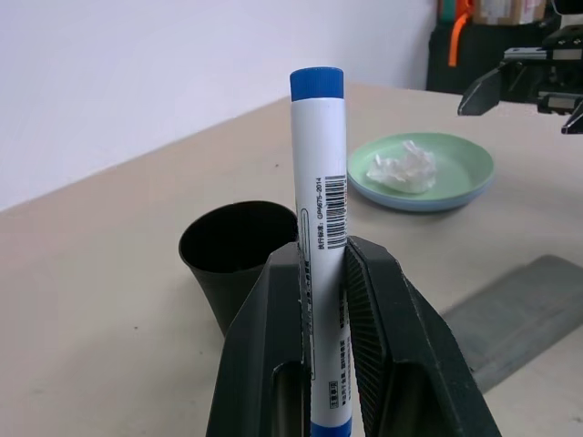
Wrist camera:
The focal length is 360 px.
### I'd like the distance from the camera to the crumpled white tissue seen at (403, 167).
About 0.471 m

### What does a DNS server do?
It translates domain names into IP addresses so computers can find each other on a network.

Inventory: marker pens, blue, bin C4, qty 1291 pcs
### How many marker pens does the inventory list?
1291 pcs

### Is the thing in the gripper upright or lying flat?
Upright

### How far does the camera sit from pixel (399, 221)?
About 0.417 m

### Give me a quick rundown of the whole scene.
A black two-fingered gripper is holding a slim white tube with blue ends and a printed barcode over a light tabletop. Behind it are a dark open cup, a round green dish with a crumpled white piece in it, and a flat grey panel on the right. Part of another dark mechanical device shows at the upper right, with a pale wall at the back left.

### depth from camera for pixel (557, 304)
About 0.297 m

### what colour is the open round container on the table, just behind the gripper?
Black

